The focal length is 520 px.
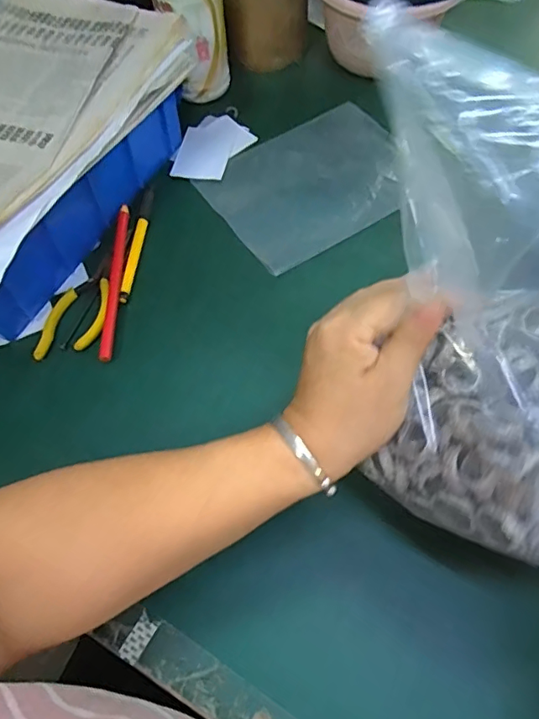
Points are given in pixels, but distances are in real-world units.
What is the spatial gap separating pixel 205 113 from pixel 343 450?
0.45 metres

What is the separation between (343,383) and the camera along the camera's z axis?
0.26m

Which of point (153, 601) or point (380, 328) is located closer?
point (380, 328)

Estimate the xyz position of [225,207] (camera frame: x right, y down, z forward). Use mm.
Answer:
(-42, -143, 492)

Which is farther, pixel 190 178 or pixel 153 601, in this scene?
pixel 190 178

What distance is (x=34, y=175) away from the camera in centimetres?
38.2

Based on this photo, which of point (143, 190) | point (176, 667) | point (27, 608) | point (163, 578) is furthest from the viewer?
point (143, 190)

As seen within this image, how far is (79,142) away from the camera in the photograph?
397 millimetres

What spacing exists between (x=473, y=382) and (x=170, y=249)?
11.64 inches

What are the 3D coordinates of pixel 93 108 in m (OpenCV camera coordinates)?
(-0.138, -0.197, 0.410)

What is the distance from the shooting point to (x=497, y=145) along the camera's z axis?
19.5 centimetres

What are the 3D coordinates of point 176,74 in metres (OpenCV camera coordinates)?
(-0.077, -0.238, 0.434)

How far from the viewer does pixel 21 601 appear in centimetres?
23.9

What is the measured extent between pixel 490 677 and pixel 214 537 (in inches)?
7.55

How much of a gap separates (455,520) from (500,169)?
0.18 meters

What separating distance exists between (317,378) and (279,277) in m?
0.20

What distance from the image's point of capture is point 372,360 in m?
0.27

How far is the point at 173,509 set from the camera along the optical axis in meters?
0.26

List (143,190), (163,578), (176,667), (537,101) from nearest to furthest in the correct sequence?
1. (537,101)
2. (163,578)
3. (176,667)
4. (143,190)

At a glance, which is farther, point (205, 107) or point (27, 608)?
point (205, 107)

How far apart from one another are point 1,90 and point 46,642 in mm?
418

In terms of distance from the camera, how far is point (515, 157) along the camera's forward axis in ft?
0.64

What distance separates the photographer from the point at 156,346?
0.42 m
